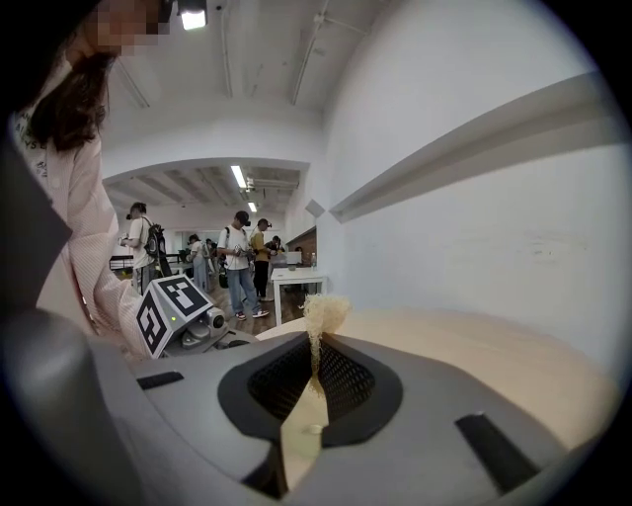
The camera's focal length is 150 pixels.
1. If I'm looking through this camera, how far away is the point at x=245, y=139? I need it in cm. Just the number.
138.3
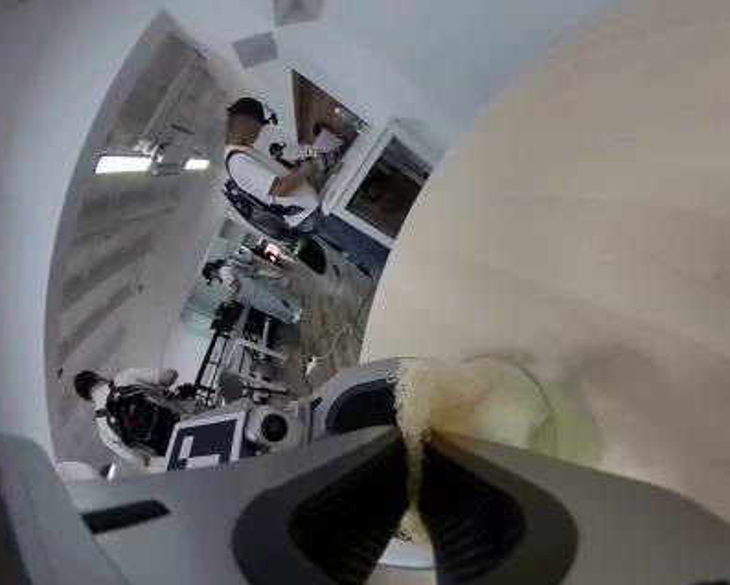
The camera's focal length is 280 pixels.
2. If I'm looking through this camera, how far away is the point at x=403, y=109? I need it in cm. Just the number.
133.4
